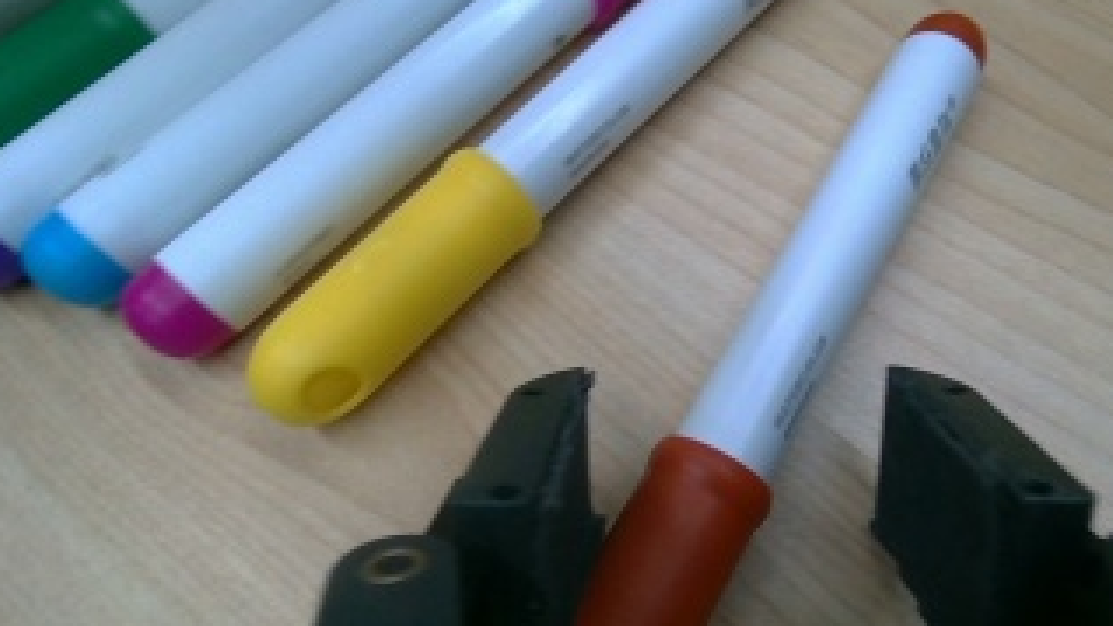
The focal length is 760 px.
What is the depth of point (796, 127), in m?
0.134
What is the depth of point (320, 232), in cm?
11.4
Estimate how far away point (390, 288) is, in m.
0.106
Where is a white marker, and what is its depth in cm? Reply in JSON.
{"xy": [236, 260], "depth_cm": 10.8}
